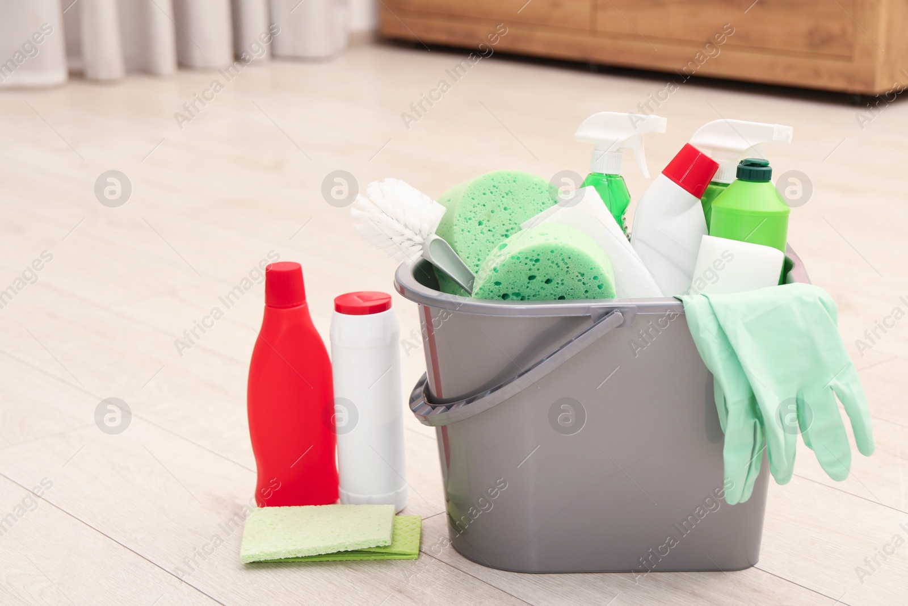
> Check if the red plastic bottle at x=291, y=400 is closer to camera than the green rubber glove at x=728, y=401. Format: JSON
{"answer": false}
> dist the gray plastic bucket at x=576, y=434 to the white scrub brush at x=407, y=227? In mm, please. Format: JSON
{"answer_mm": 242}
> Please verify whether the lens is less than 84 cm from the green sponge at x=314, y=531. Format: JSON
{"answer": false}
